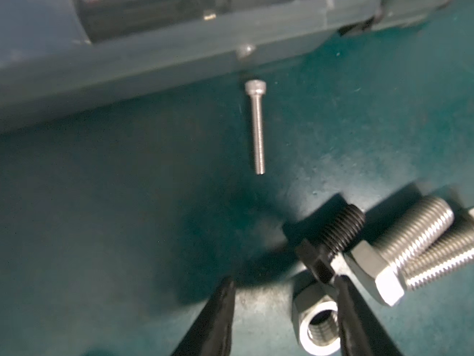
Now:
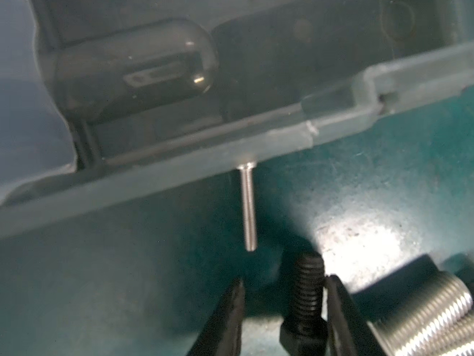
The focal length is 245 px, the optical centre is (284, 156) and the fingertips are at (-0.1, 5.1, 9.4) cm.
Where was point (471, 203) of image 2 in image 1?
[455, 139]
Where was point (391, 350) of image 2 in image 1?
[386, 260]
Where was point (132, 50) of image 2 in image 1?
out of view
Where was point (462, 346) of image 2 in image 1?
[448, 260]
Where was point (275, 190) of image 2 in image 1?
[281, 120]
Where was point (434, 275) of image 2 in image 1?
[420, 200]
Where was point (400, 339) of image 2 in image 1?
[393, 253]
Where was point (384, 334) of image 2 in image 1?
[378, 249]
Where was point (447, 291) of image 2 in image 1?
[432, 210]
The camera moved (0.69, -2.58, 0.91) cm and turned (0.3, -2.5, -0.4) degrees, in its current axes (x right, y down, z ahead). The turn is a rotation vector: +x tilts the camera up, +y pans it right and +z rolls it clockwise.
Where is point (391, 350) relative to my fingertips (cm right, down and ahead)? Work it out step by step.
In image 1: (386, 260)
Lens distortion: small
Corrected for the turn = (386, 260) rotated by (-0.3, 2.5, 0.4) degrees = (398, 264)
Disparity in y = 264 − 350 = -86 px
Pixels from centre = 264 − 156 = 108 px
Depth = (focal length × move down − pixels from centre × move ahead) ÷ disparity = (245 × (-2.58) − 108 × 0.91) ÷ (-86) = (-632.1 − 98.28) ÷ (-86) = -730.38 ÷ (-86) = 8.5 cm
Right of the camera ≈ 3.7 cm
Down from the camera ≈ 6.3 cm
Offset = (right, down, depth) − fingertips = (3.7, 6.3, 8.5) − (-0.1, 5.1, 9.4) = (3.8, 1.2, -0.9) cm
Between the fingers? maybe
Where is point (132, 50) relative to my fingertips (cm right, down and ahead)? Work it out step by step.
In image 1: out of view, so can't triangulate
Estimated depth ≈ 8.1 cm
Right of the camera ≈ -5.0 cm
Down from the camera ≈ -3.3 cm
Offset = (right, down, depth) − fingertips = (-5.0, -3.3, 8.1) − (-0.1, 5.1, 9.4) = (-4.9, -8.4, -1.3) cm
Between the fingers? no
